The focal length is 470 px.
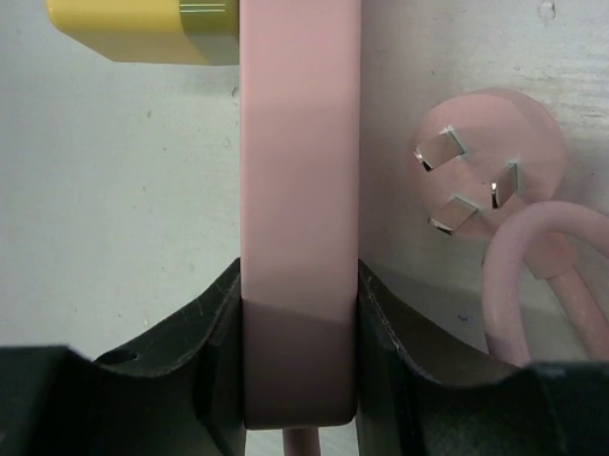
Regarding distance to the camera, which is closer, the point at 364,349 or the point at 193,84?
the point at 364,349

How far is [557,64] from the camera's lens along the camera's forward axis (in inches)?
4.64

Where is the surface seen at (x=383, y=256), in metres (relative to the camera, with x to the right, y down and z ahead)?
(0.025, 0.009, 0.147)

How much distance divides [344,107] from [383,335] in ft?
0.166

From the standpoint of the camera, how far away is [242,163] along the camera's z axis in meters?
0.108

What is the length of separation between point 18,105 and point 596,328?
264mm

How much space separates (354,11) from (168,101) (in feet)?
0.341

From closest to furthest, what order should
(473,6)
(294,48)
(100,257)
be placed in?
(294,48), (473,6), (100,257)

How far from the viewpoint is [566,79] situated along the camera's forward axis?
117mm

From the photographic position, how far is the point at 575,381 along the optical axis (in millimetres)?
33

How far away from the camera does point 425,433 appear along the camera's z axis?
0.060m

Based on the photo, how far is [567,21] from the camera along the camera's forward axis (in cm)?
11.6

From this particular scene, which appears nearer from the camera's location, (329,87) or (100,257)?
(329,87)

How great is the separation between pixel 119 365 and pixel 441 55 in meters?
0.114

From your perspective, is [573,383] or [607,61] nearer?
[573,383]

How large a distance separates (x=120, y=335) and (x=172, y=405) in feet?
0.563

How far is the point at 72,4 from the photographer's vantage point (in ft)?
0.346

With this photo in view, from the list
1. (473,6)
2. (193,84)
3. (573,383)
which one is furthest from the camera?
(193,84)

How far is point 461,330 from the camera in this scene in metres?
0.138

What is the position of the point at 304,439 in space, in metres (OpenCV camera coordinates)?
(0.000, 0.054, 0.122)

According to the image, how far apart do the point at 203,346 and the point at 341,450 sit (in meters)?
0.104

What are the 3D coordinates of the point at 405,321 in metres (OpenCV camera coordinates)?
(0.020, 0.018, 0.094)

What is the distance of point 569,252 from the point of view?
4.60 inches
